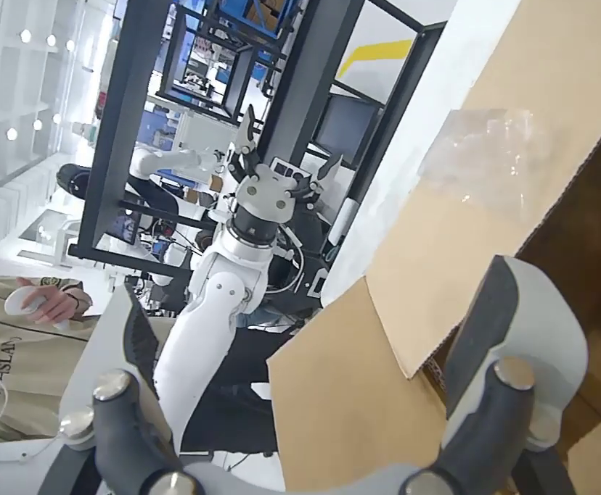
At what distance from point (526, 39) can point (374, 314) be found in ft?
0.646

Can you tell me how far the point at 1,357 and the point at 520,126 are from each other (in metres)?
0.969

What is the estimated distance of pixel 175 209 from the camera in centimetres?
150.3

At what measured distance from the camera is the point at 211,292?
476mm

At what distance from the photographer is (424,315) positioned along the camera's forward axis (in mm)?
204

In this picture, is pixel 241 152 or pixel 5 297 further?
pixel 5 297

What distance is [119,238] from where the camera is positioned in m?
1.485

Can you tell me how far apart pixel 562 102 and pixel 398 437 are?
0.191 metres

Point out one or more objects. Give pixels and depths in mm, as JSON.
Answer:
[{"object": "corrugated box", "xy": [554, 80], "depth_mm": 158}]

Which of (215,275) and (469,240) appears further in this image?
(215,275)

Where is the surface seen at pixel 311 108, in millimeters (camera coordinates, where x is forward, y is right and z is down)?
(645, 18, -254)

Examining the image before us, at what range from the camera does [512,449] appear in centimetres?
6.3

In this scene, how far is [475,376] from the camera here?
0.254 feet

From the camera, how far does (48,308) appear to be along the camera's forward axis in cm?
80.1

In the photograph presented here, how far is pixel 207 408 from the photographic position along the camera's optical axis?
0.839m

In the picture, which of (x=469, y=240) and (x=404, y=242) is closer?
(x=469, y=240)

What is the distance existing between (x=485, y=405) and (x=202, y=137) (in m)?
2.944

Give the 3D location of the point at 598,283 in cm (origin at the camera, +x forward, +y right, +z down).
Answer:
(24.1, 22.4, 2.8)
